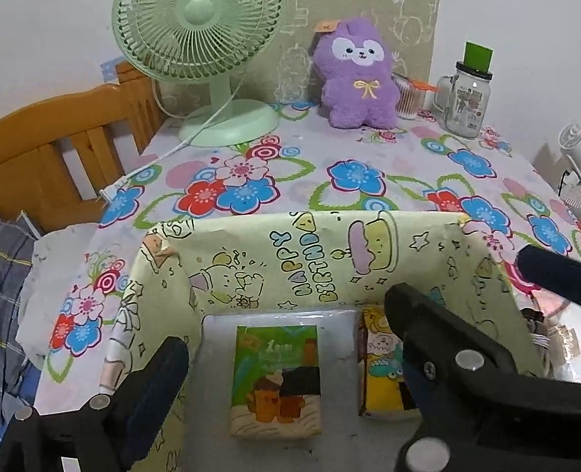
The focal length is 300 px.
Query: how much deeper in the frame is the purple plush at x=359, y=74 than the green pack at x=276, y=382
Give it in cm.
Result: about 27.5 cm
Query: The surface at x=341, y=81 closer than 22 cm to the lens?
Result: no
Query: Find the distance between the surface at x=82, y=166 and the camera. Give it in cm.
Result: about 59.0 cm
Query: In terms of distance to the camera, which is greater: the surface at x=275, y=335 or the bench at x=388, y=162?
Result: the bench at x=388, y=162
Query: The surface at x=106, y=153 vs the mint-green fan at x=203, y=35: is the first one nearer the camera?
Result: no
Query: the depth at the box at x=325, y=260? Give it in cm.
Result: about 17.9 cm
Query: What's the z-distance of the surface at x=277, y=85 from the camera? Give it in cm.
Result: about 55.2 cm
